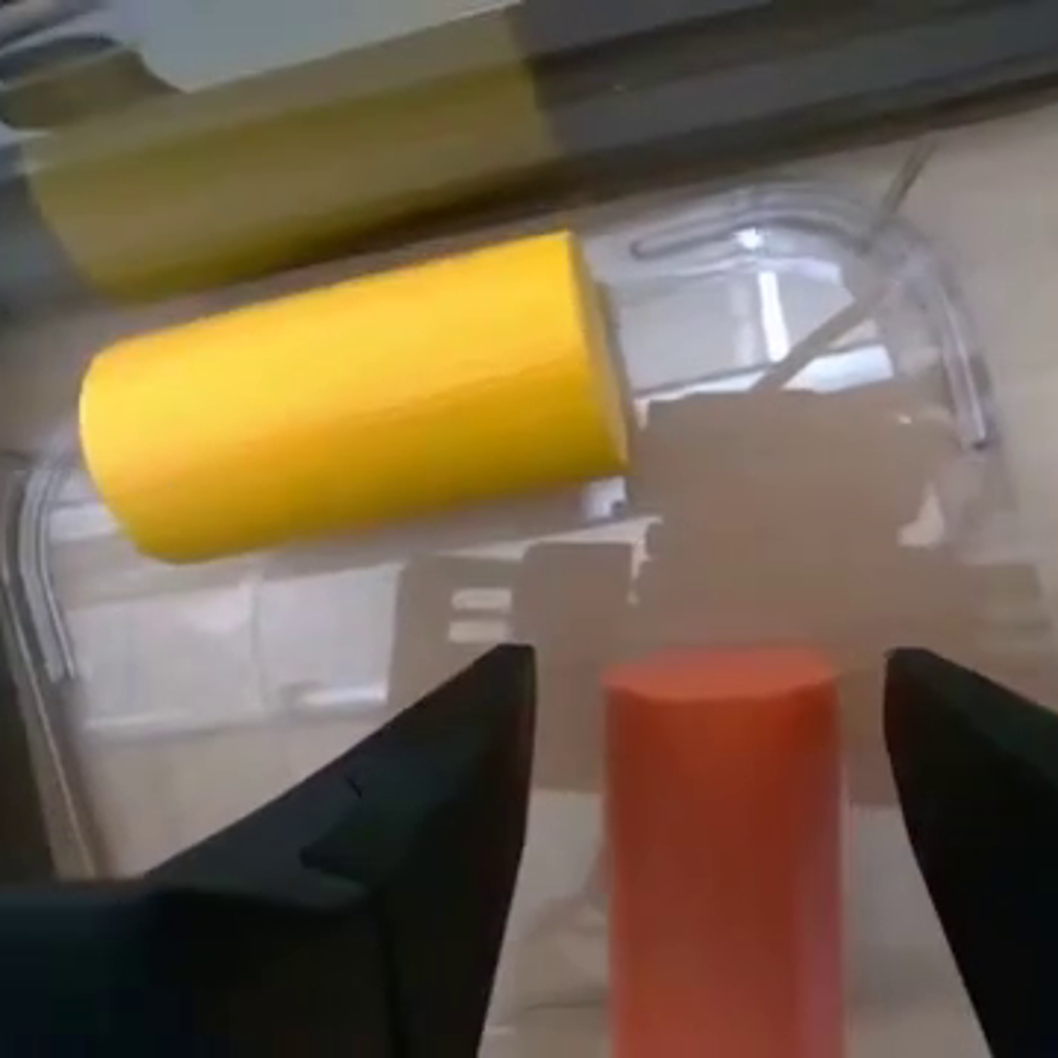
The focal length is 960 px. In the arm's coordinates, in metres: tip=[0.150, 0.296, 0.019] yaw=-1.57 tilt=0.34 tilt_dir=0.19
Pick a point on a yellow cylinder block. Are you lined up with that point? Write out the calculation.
Yellow cylinder block: pixel (354, 398)
Spot straight below the gripper: (709, 705)
Offset right in the picture ≈ -0.035 m
Offset up in the picture ≈ 0.034 m
Picture right, in the arm's axes = (cos(yaw), sin(yaw)) = (cos(-1.57), sin(-1.57)) = (0.001, -1.000)
Picture up, in the arm's axes = (-sin(yaw), cos(yaw)) = (1.000, 0.001)
Move = offset right × picture right + offset up × picture up = -0.035 × (0.001, -1.000) + 0.034 × (1.000, 0.001) = (0.034, 0.035) m
Target = tip + move = (0.150, 0.296) + (0.034, 0.035) = (0.184, 0.331) m
Distance to move = √(0.034² + 0.035²) = 0.049 m
Lined up (within 0.02 m)? 0.049 ≥ 0.02, so no
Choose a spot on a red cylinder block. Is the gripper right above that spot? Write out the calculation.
Red cylinder block: pixel (724, 856)
Spot straight below the gripper: (709, 705)
Offset right in the picture ≈ 0.001 m
Offset up in the picture ≈ -0.014 m
Picture right, in the arm's axes = (cos(yaw), sin(yaw)) = (cos(-1.57), sin(-1.57)) = (0.001, -1.000)
Picture up, in the arm's axes = (-sin(yaw), cos(yaw)) = (1.000, 0.001)
Move = offset right × picture right + offset up × picture up = 0.001 × (0.001, -1.000) + (-0.014) × (1.000, 0.001) = (-0.014, -0.001) m
Target = tip + move = (0.150, 0.296) + (-0.014, -0.001) = (0.136, 0.295) m
Distance to move = √((-0.014)² + (-0.001)²) = 0.014 m
Lined up (within 0.02 m)? 0.014 < 0.02, so yes
